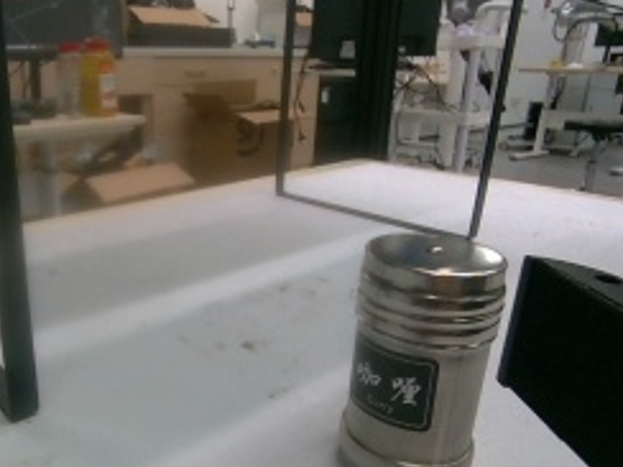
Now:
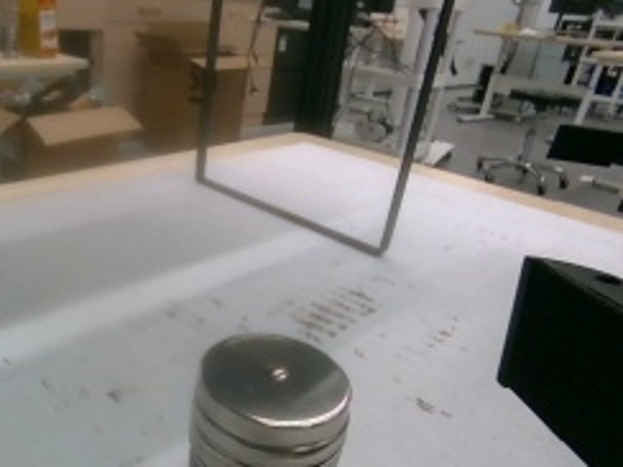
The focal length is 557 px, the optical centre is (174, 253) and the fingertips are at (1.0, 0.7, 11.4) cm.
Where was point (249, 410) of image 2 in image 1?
[419, 267]
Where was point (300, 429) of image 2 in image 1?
[468, 280]
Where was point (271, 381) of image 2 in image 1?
[432, 254]
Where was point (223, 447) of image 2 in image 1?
[397, 307]
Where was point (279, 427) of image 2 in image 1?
[450, 277]
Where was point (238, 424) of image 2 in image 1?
[411, 280]
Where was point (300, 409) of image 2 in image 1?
[464, 267]
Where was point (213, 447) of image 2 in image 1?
[386, 310]
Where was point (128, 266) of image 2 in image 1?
[233, 257]
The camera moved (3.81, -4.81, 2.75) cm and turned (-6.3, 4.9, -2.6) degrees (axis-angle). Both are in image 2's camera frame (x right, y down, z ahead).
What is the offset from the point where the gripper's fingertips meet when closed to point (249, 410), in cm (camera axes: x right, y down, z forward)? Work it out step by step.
In image 1: (419, 267)
Lens distortion: small
Without the rotation = (419, 267) rotated by (6.3, -4.9, 2.6) degrees = (365, 216)
Shift in y = 216 - 410 = -194 px
Pixels from centre = 216 - 253 = -37 px
Depth = (focal length · move down - pixels from centre · move ahead) / shift = (557 · (-4.81) - (-37) · 2.75) / (-194) = (-2679.17 - (-101.75)) / (-194) = -2577.42 / (-194) = 13.3 cm
Right of the camera = (x - centre x) · depth / focal length = (249 - 174) · 13.3 / 557 = 1.8 cm
Down from the camera = (y - centre y) · depth / focal length = (410 - 253) · 13.3 / 557 = 3.7 cm
From the fingertips = (right, down, depth) - fingertips = (1.8, 3.7, 13.3) - (1.0, 0.7, 11.4) = (0.8, 3.0, 1.9) cm
Would closing now pinch that exact spot? no
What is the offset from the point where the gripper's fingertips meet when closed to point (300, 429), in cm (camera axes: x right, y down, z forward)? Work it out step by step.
In image 1: (468, 280)
Lens distortion: small
Without the rotation = (468, 280) rotated by (6.3, -4.9, 2.6) degrees = (409, 231)
Shift in y = 231 - 429 = -198 px
Pixels from centre = 231 - 253 = -22 px
Depth = (focal length · move down - pixels from centre · move ahead) / shift = (557 · (-4.81) - (-22) · 2.75) / (-198) = (-2679.17 - (-60.5)) / (-198) = -2618.67 / (-198) = 13.2 cm
Right of the camera = (x - centre x) · depth / focal length = (300 - 174) · 13.2 / 557 = 3.0 cm
Down from the camera = (y - centre y) · depth / focal length = (429 - 253) · 13.2 / 557 = 4.2 cm
From the fingertips = (right, down, depth) - fingertips = (3.0, 4.2, 13.2) - (1.0, 0.7, 11.4) = (2.0, 3.5, 1.8) cm
Would closing now pinch that exact spot? no
